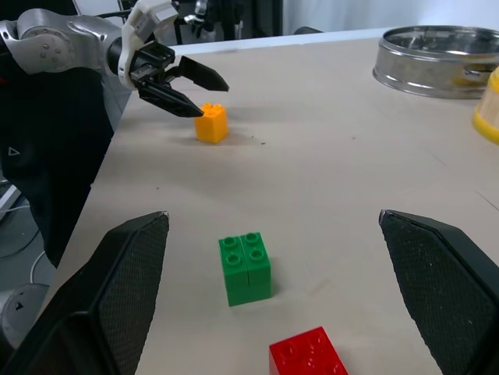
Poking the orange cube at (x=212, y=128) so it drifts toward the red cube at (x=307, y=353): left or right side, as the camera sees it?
Left
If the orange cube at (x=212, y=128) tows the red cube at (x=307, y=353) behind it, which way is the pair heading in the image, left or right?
Left
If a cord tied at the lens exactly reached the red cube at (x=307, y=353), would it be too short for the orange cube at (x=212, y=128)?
Yes
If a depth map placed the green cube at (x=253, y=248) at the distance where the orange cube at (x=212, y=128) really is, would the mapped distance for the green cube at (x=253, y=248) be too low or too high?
Too high
